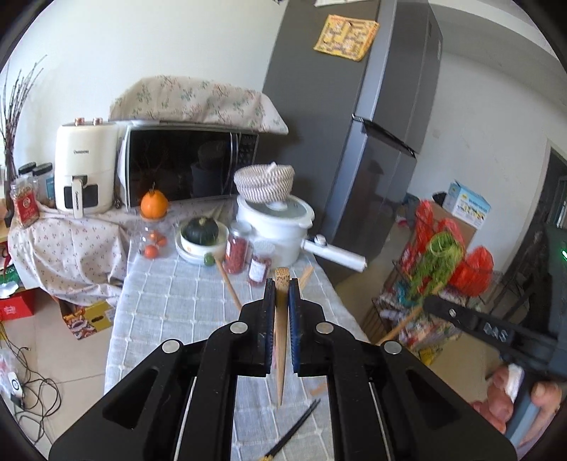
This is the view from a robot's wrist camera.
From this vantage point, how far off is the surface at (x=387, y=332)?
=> 25.4in
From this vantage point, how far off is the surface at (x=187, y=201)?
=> 26.8in
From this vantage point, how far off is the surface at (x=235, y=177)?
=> 23.7in
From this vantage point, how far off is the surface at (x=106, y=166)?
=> 19.2in
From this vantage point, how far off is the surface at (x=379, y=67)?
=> 20.2in
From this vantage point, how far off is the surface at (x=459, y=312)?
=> 5.1in
